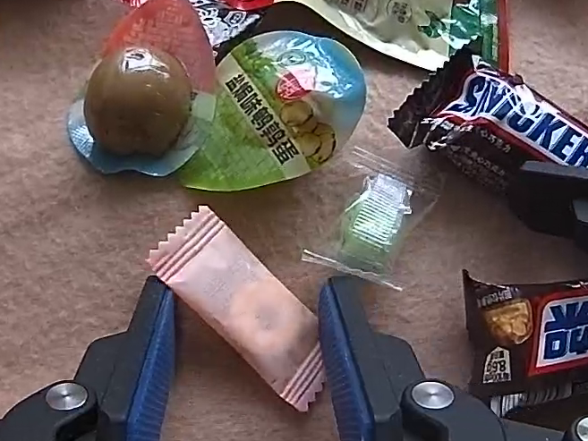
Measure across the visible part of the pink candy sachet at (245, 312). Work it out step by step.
True size ≈ 1.8 cm
Opposite edges: (221, 338), (277, 279)
Size in pixels = √((277 - 221)² + (338 - 279)²) = 81 px
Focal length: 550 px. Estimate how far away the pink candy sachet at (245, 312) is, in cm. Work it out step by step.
Distance = focal length × true size / size in pixels = 550 × 1.8 / 81 = 12.2 cm
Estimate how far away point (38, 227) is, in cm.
12.6
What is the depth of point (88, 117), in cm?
12.9
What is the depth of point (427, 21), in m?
0.164
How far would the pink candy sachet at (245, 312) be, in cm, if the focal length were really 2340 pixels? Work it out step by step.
Distance = focal length × true size / size in pixels = 2340 × 1.8 / 81 = 52.0 cm
